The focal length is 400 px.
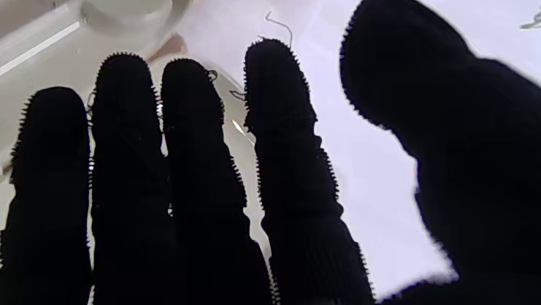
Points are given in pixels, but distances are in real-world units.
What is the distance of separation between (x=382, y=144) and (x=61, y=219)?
1.512 ft

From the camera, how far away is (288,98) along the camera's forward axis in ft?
0.370

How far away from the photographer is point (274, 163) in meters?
0.110

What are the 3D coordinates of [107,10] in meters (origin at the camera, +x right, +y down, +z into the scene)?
(-0.104, -0.091, 0.237)

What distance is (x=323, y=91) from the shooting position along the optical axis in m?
0.519

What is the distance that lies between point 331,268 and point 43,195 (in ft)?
0.227

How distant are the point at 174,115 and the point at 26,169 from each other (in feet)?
0.133

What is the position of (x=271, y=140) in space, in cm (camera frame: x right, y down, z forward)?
(0.0, -0.4, 11.2)

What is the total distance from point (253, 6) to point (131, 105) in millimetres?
475

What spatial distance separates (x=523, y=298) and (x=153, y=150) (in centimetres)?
7.9

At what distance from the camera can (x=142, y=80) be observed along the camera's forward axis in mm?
110

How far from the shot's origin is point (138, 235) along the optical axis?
0.090 metres

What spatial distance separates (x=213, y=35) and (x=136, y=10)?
0.876 ft

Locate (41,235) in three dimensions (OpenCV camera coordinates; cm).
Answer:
(-5.2, 1.9, 8.6)

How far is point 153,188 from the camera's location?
96 millimetres

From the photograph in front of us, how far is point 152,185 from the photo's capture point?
0.097 meters

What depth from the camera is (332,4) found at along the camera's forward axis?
1.969 feet

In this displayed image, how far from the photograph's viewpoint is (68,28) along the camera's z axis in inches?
9.52
